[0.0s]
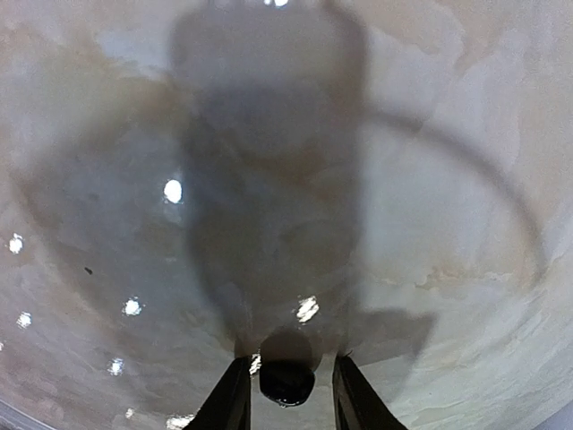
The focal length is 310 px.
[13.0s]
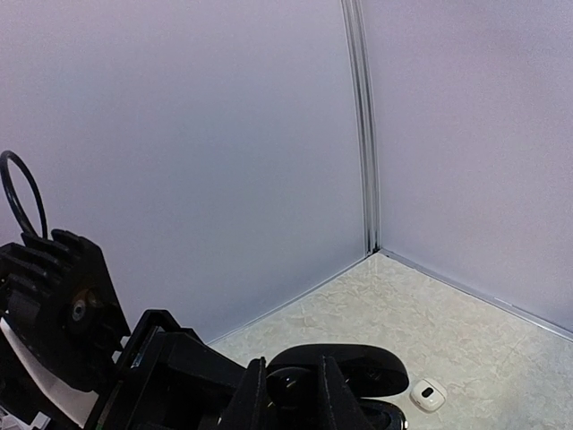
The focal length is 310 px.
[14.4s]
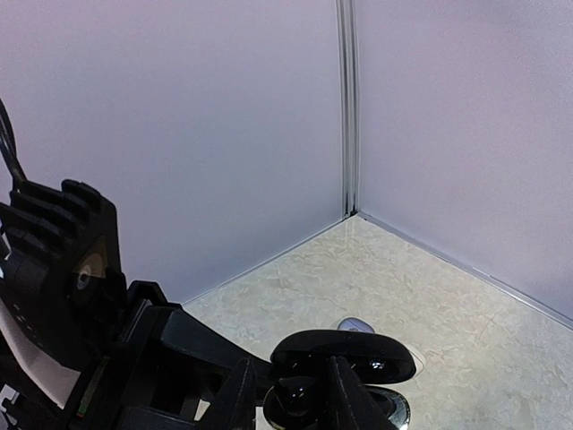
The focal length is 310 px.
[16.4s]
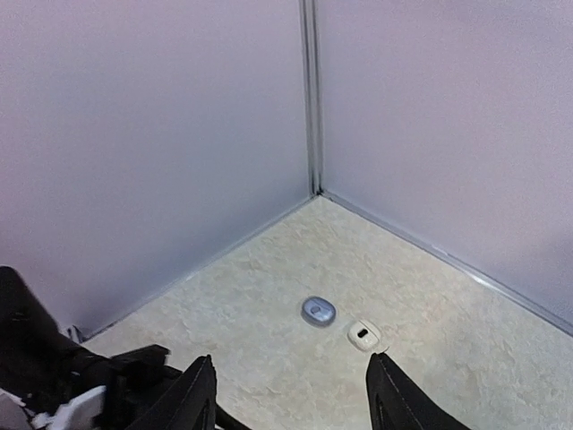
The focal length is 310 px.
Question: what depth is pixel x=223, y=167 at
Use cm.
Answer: 64.2 centimetres, roughly.

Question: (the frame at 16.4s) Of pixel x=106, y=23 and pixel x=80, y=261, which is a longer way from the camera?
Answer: It's pixel x=80, y=261.

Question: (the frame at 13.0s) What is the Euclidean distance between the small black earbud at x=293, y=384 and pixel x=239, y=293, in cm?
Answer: Around 55.2 centimetres.

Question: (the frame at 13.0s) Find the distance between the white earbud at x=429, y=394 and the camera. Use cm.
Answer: Approximately 35.8 centimetres.

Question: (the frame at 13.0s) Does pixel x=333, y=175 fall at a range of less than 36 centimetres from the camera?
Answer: no

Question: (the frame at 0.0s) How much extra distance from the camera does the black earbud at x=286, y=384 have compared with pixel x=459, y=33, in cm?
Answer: Around 4.1 centimetres, I think.

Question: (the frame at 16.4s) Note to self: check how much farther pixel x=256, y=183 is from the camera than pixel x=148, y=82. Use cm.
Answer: It's 27.6 centimetres farther away.

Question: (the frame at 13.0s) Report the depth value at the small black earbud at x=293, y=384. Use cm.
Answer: The small black earbud at x=293, y=384 sits about 9.1 centimetres away.

